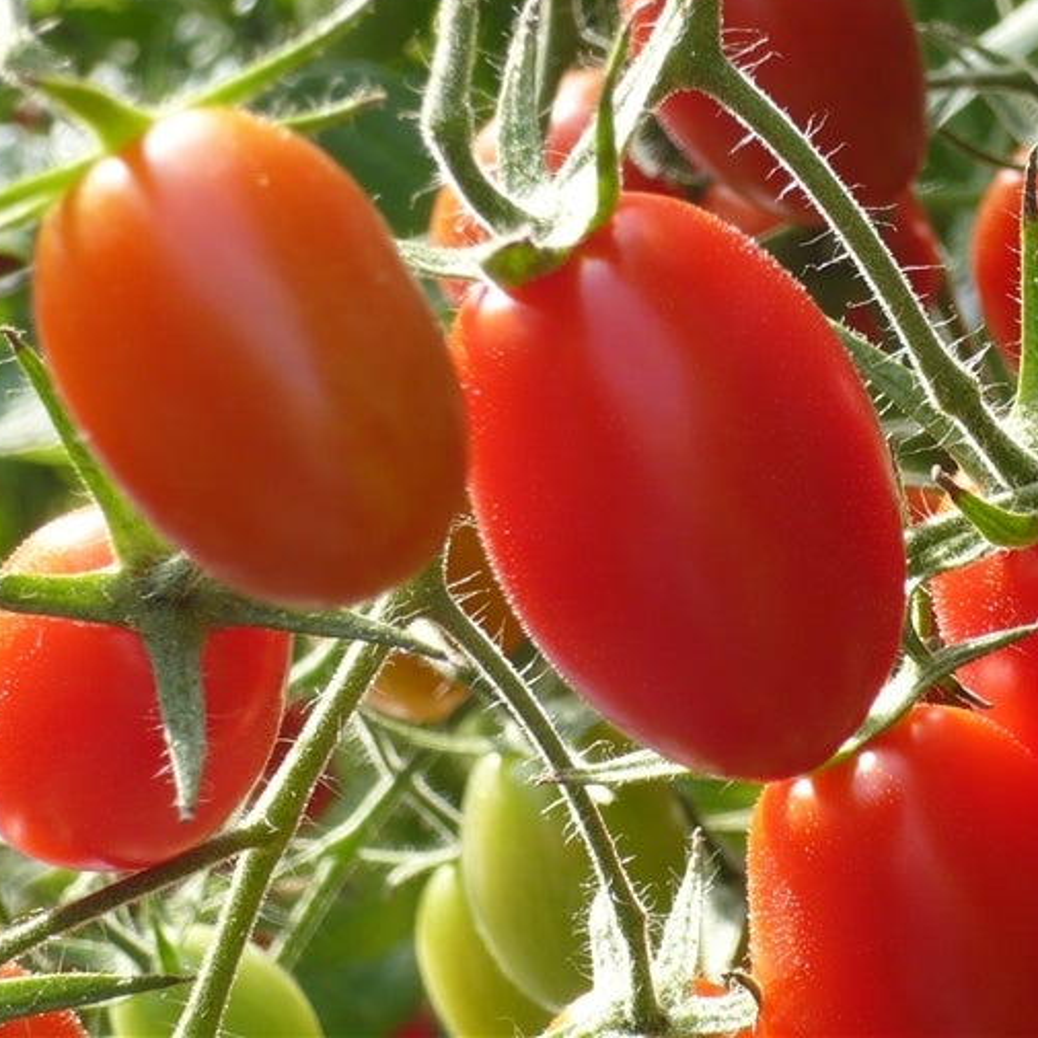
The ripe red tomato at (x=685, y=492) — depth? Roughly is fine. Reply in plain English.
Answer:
The scene depth at the ripe red tomato at (x=685, y=492) is 248 millimetres.
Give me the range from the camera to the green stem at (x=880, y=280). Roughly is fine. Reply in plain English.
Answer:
Looking through the camera, the green stem at (x=880, y=280) is about 276 millimetres away.
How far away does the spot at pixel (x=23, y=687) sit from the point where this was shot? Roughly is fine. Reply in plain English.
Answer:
The distance between the camera and the spot at pixel (x=23, y=687) comes out to 279 millimetres.
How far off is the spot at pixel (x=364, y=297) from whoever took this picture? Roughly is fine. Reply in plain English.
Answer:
From where the picture was taken, the spot at pixel (x=364, y=297) is about 229 millimetres away.
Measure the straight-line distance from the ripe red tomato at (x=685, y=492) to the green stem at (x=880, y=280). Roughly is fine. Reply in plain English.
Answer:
The distance of the ripe red tomato at (x=685, y=492) from the green stem at (x=880, y=280) is about 35 millimetres.
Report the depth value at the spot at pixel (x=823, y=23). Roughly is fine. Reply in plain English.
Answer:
In this image, the depth of the spot at pixel (x=823, y=23) is roughly 343 millimetres.
